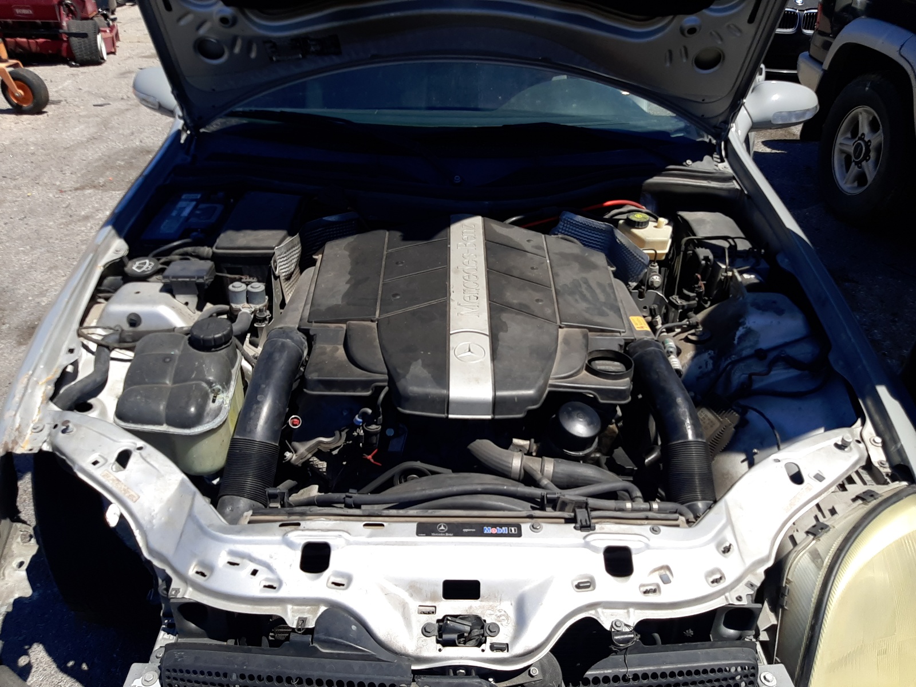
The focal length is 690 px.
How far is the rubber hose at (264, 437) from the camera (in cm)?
115.5
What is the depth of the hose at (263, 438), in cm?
115.5
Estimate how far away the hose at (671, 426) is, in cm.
115.7
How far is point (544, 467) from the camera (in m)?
1.103
